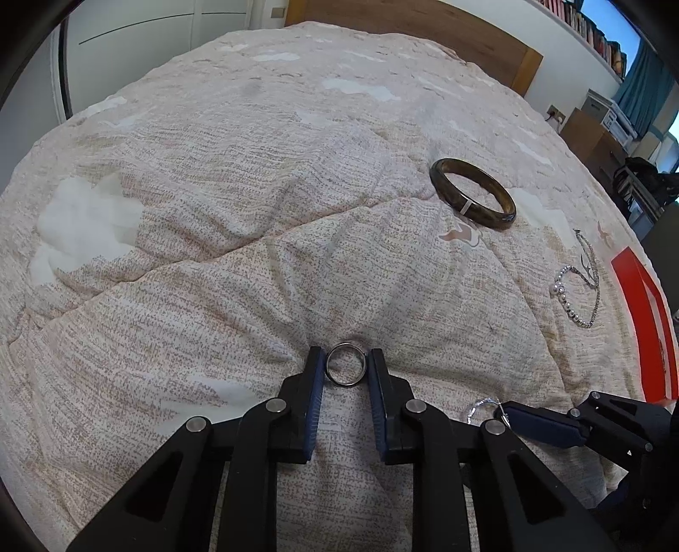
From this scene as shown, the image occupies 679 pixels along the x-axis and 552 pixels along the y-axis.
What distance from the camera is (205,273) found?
3.57 inches

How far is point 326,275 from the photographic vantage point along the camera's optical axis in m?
0.103

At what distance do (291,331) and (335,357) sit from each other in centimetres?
1.9

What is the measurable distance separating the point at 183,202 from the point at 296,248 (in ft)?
0.199

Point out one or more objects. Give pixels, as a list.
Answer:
- plain silver ring (329,369)
- red box (637,289)
- silver bead bracelet (564,297)
- thin chain (592,263)
- hoop (476,406)
- dark brown bangle (467,208)

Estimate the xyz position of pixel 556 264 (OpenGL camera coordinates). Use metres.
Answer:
(0.161, 0.019, -0.150)

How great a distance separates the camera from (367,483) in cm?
7.3

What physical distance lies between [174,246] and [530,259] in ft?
0.671

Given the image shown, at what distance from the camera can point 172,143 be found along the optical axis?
0.120m

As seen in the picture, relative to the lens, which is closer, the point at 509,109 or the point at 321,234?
the point at 321,234

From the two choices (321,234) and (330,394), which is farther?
(321,234)

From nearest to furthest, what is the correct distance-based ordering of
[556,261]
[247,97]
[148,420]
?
[148,420] < [556,261] < [247,97]

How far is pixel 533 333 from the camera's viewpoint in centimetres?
11.7

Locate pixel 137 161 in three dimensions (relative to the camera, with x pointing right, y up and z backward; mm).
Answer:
(-125, 77, -106)

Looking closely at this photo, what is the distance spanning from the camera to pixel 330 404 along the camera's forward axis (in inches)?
3.39

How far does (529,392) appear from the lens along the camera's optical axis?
0.338ft

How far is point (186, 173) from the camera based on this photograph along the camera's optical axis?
0.358 ft

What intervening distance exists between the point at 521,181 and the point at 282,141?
9.43 inches
